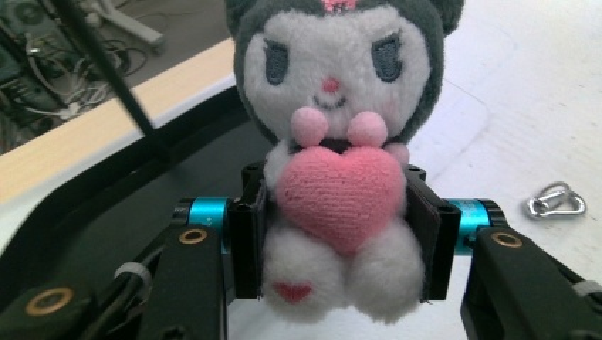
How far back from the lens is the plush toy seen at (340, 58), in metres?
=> 0.082 metres
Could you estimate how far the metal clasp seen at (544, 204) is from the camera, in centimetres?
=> 24.9 centimetres
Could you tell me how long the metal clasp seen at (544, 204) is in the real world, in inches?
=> 1.9 inches
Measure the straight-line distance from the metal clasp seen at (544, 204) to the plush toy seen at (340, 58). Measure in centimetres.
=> 25.8 centimetres
